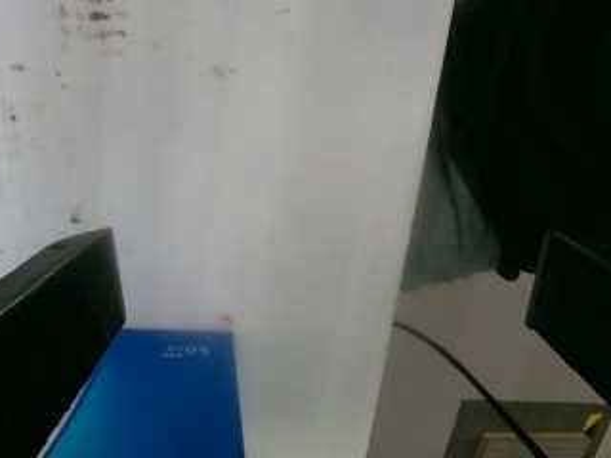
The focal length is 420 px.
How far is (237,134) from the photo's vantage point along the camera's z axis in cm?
29.4

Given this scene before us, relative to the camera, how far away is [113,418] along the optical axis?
0.226m

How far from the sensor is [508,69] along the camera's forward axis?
14.69 inches

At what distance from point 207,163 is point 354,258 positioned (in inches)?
5.51

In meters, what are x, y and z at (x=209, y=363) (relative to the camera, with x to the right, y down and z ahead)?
(-0.068, 0.095, 0.288)

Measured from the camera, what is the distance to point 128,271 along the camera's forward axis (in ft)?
1.000

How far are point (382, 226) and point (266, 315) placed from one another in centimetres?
12.0

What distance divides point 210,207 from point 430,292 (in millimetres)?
941

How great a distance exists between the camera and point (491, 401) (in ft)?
4.219

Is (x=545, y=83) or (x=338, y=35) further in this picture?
(x=545, y=83)

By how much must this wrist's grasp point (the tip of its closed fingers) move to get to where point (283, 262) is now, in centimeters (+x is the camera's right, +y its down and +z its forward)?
(-2.1, 1.9, 21.6)

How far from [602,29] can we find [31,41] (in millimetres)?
399

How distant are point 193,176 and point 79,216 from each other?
0.086 m

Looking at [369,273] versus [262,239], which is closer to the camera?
[262,239]

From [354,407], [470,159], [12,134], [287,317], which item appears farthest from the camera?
[470,159]

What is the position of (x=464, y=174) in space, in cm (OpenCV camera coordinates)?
(16.0, -5.5, 42.7)

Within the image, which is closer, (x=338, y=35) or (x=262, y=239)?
(x=338, y=35)

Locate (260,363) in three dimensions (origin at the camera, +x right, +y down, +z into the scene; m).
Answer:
(-0.039, 0.115, 0.352)

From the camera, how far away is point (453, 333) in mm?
1195

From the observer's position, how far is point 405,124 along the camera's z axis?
320mm

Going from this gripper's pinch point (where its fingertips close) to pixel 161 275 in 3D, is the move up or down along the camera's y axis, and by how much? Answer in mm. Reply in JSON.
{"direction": "down", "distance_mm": 28}

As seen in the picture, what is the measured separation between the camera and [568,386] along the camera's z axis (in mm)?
1349

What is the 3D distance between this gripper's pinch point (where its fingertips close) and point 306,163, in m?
0.206

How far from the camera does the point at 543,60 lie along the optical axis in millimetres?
352

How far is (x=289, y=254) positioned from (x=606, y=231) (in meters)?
0.262

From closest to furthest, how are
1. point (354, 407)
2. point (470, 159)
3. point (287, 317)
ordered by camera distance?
point (287, 317) < point (354, 407) < point (470, 159)

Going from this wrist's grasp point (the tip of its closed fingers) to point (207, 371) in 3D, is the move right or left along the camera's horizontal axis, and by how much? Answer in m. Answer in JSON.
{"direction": "left", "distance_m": 0.071}
